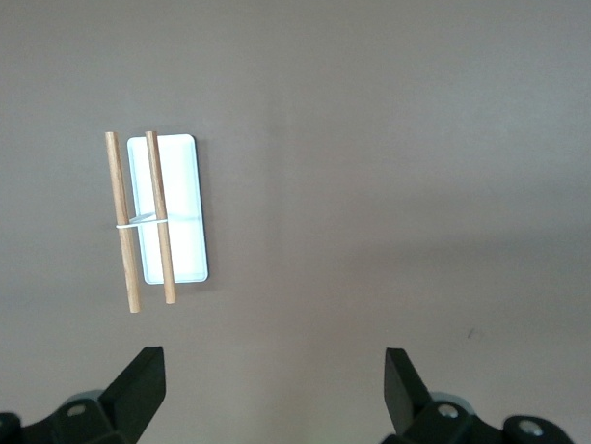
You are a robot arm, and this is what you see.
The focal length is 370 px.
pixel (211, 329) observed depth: 64.5 cm
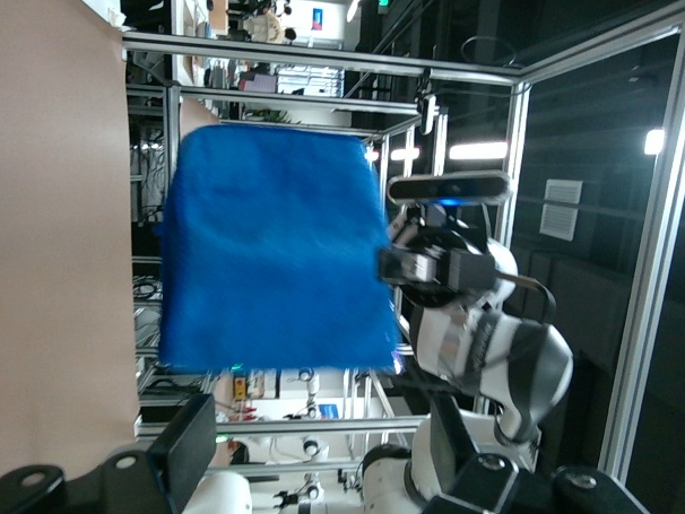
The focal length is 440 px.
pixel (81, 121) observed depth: 93.6 cm
